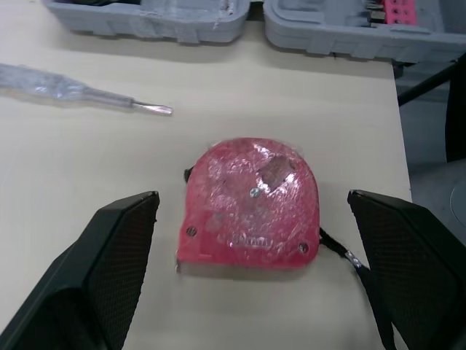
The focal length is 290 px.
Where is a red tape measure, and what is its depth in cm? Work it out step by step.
Pixel: (250, 204)
Edge pixels: (185, 205), (318, 202)
Apparent size = √((318 − 185)² + (205 − 202)²) = 133 px
Actual size ≈ 5.8 cm
Distance from the camera = focal length × actual size / apparent size = 290 × 5.8 / 133 = 12.6 cm
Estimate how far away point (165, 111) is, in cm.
15.4
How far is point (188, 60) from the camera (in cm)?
16.5
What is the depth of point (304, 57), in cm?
16.3
